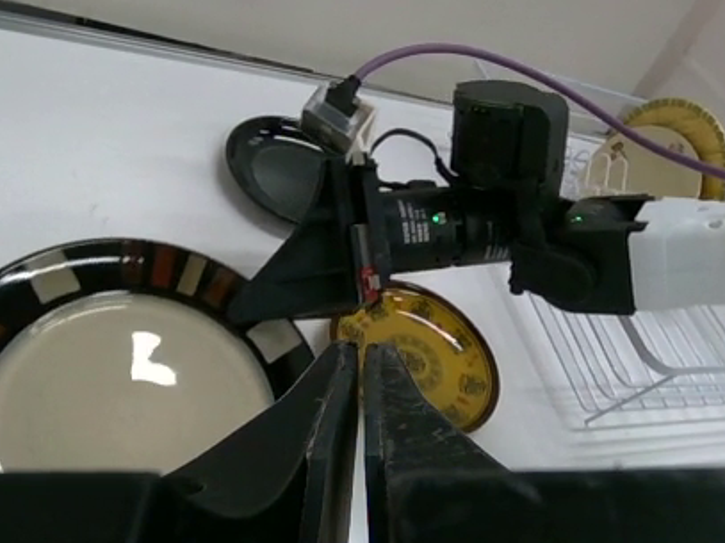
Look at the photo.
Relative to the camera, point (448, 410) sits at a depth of 21.5 in.
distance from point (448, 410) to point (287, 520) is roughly 20.2 in
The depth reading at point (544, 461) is 22.0 in.
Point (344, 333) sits 21.7 in from the camera.
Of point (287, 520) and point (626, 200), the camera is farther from point (626, 200).
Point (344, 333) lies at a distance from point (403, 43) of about 17.7 in.
